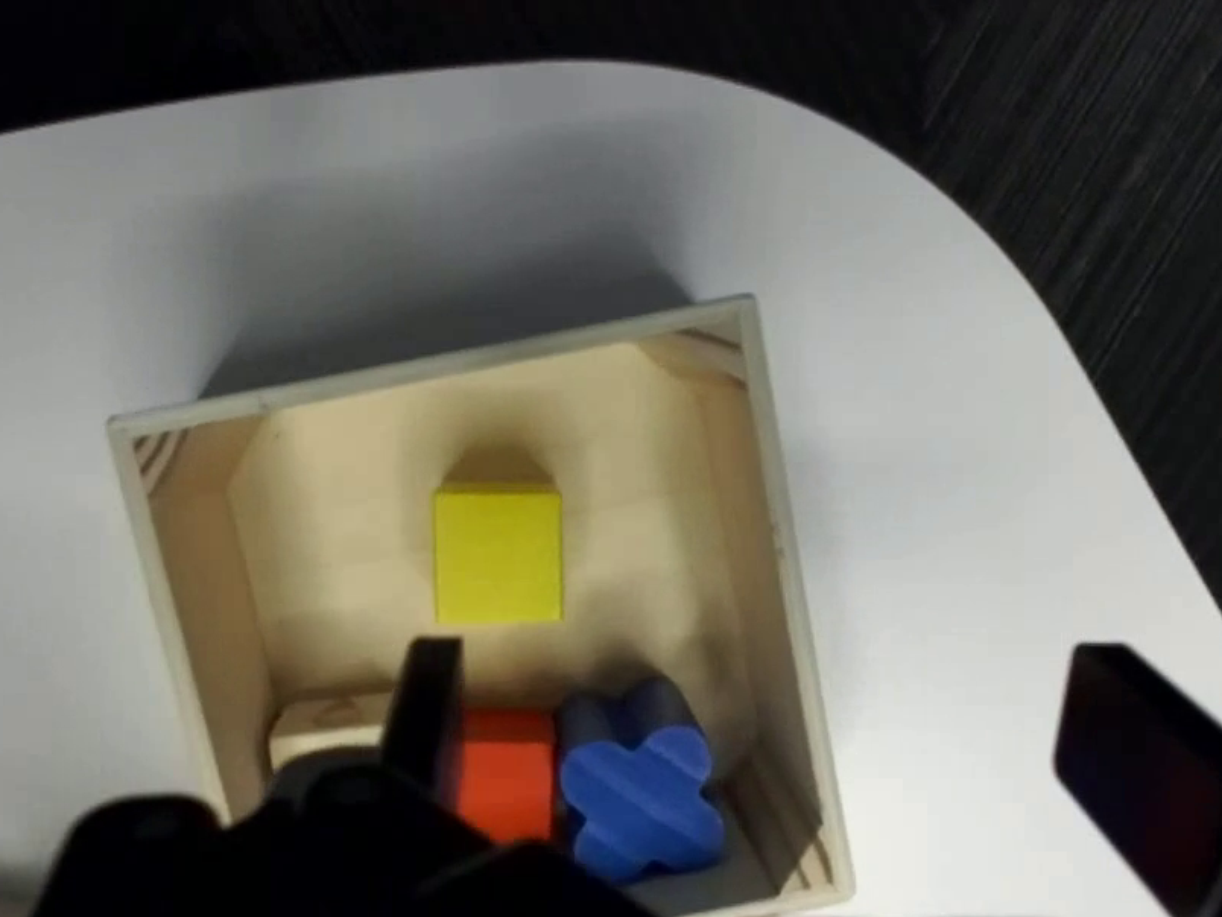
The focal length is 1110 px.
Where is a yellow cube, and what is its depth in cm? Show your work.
Pixel: (497, 557)
Opposite edges: (497, 484), (497, 624)
Apparent size = 624 - 484 = 140 px
Real size ≈ 3.3 cm
Distance from the camera = focal length * real size / apparent size = 1110 * 3.3 / 140 = 26.2 cm
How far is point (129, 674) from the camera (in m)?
0.29
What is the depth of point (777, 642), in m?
0.25
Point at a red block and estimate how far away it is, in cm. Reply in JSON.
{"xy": [508, 776], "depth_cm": 26.6}
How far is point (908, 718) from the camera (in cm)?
30.6
